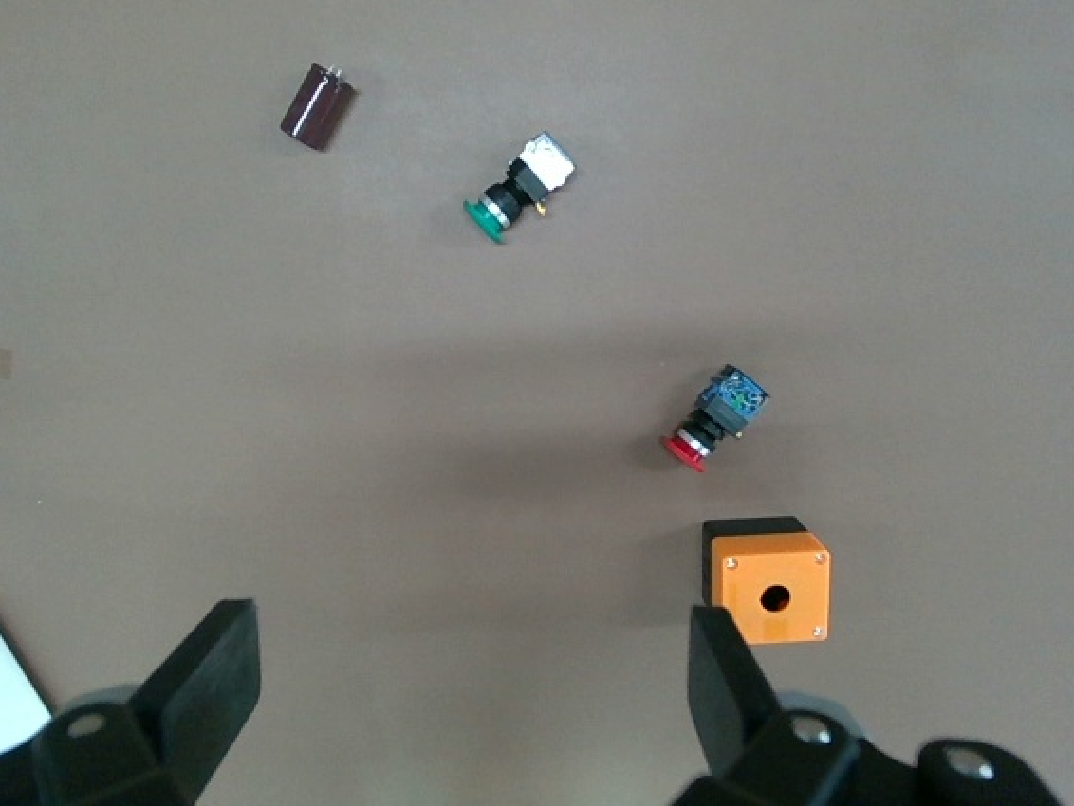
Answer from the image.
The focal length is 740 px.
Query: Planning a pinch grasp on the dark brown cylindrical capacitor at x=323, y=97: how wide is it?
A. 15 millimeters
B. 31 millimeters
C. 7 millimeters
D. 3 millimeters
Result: B
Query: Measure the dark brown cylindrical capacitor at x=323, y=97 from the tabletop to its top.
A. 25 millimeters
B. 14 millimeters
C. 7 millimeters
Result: A
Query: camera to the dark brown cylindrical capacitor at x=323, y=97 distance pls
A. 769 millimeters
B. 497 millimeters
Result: B
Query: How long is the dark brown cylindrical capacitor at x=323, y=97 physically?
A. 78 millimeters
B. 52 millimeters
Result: B
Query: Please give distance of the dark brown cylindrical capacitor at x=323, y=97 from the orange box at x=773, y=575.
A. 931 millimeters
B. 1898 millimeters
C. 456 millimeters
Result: C
